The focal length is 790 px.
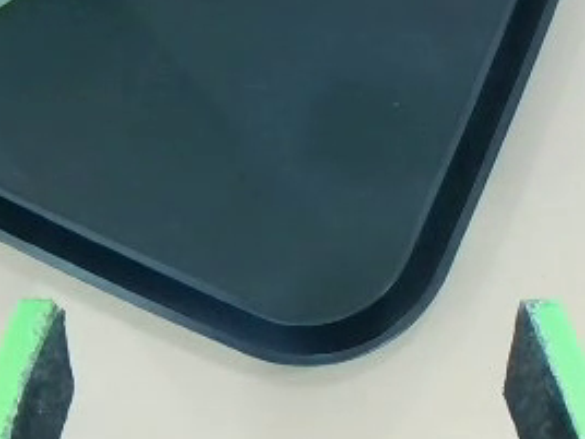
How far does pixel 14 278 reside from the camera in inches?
12.45

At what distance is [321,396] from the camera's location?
0.325 m

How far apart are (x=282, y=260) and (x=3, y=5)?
0.514 ft

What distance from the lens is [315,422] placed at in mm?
326

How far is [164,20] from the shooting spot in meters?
0.308

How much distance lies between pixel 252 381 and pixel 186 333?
0.034 m

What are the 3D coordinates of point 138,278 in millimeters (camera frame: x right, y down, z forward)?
(-61, 24, 308)

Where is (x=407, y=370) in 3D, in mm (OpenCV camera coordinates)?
(48, 64, 326)

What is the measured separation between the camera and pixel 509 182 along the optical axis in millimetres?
323

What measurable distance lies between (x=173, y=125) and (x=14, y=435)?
0.215 metres

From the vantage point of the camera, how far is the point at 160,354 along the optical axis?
32.1cm

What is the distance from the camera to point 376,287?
0.319 metres

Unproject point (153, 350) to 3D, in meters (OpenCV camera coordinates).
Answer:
(-0.057, 0.055, 0.321)

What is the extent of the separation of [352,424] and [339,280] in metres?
0.063

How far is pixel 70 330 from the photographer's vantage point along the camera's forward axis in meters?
0.319

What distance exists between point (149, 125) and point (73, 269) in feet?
0.213

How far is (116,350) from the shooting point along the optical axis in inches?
12.60

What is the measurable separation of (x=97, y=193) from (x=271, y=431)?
0.400 feet
